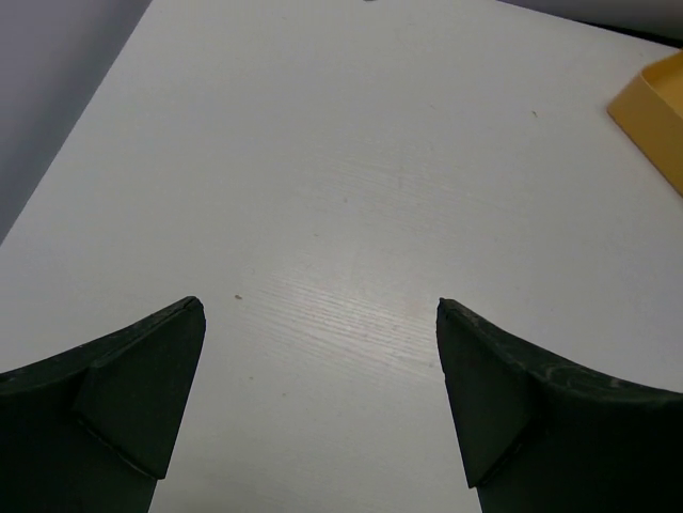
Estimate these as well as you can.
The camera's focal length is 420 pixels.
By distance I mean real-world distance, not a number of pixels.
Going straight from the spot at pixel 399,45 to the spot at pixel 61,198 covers 436 mm.
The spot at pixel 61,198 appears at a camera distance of 442 mm.
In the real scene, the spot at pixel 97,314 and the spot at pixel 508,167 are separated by 463 mm, point to point.
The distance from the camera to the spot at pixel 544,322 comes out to 418 mm.
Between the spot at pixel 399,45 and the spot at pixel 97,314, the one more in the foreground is the spot at pixel 97,314.
